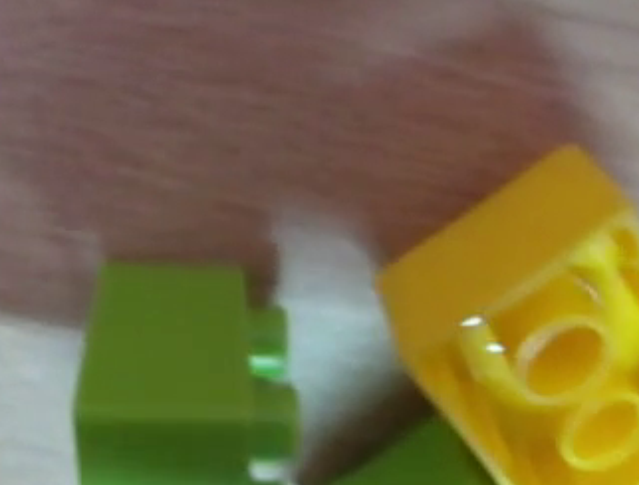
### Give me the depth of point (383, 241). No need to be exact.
113mm from the camera.

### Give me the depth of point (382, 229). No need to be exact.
112mm from the camera.

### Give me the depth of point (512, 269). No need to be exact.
95mm from the camera.

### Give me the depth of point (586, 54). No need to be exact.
104mm from the camera.

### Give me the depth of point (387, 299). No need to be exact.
106mm from the camera.

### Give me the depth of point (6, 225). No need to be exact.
106mm from the camera.

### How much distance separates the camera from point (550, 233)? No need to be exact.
I'd say 95mm.

